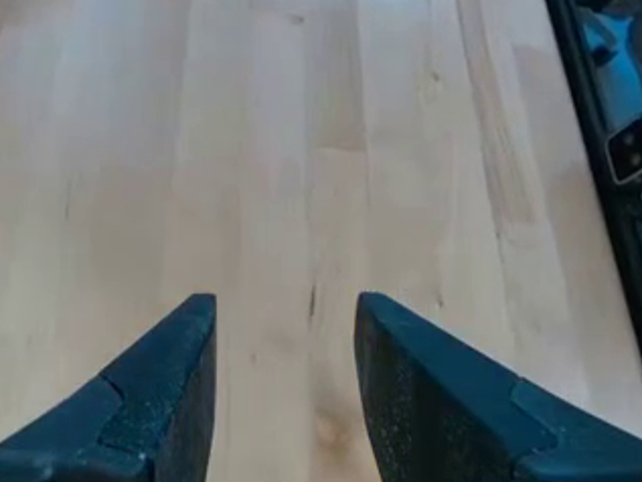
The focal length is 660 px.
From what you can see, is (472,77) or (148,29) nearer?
(148,29)

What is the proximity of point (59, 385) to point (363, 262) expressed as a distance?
212 millimetres

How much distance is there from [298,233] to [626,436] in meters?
0.389

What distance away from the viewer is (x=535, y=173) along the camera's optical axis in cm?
54.1

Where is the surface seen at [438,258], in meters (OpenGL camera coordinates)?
(0.080, -0.011, -0.478)

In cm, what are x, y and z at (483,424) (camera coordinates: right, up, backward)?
(1.5, -1.8, -6.8)

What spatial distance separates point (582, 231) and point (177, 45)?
0.341 m

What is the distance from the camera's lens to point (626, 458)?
63 millimetres

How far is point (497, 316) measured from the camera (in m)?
0.470

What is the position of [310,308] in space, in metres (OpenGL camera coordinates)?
(-0.008, -0.043, -0.431)

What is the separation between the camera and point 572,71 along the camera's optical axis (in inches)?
23.93

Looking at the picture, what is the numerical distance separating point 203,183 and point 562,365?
0.269m

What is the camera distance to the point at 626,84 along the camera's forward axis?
1.613m

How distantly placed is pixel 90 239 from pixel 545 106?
1.298 feet

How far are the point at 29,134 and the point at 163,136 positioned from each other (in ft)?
0.305

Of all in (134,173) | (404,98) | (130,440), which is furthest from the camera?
(404,98)

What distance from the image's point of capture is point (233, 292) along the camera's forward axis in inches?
16.53

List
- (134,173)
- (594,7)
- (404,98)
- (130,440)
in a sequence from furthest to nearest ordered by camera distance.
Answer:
1. (594,7)
2. (404,98)
3. (134,173)
4. (130,440)

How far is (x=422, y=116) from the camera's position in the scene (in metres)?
0.535

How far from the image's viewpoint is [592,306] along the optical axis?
0.497 meters

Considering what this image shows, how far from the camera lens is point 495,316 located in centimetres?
46.9

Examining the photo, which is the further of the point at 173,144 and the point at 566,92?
the point at 566,92

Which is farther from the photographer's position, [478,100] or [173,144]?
[478,100]
